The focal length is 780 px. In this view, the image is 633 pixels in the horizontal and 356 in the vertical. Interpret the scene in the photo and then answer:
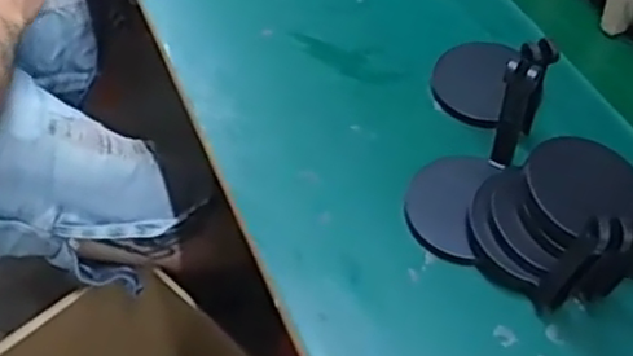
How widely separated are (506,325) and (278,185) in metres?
0.21

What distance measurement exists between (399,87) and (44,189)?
43.1cm

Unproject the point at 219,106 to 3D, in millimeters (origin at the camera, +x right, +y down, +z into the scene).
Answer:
(-88, -65, 714)

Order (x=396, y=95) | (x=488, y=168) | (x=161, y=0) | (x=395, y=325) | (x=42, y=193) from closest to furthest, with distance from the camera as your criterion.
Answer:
(x=395, y=325) → (x=488, y=168) → (x=396, y=95) → (x=161, y=0) → (x=42, y=193)

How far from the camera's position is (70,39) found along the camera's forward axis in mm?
1167

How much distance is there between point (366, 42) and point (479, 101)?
0.13m

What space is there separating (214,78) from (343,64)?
0.12 meters

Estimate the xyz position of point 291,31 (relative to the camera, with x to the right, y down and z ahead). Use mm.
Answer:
(-24, -145, 769)

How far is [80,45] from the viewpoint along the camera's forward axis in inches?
46.69

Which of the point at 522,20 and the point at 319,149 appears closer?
the point at 319,149

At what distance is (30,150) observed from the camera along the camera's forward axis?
0.90m

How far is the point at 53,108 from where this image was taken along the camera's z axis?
955 millimetres

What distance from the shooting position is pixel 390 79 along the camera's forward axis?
0.73 metres

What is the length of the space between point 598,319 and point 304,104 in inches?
11.91

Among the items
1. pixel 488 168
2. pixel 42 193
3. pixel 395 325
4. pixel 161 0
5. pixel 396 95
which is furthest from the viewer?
pixel 42 193

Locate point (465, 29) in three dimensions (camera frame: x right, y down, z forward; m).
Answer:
(0.147, -0.147, 0.760)

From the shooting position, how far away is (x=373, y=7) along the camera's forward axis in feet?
2.60

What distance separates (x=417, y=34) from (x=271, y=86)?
158mm

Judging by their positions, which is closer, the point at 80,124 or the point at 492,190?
the point at 492,190

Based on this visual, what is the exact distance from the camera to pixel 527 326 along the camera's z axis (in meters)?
0.57

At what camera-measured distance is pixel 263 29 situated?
77.2 centimetres

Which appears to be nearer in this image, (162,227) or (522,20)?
(522,20)

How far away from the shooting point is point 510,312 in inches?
22.80
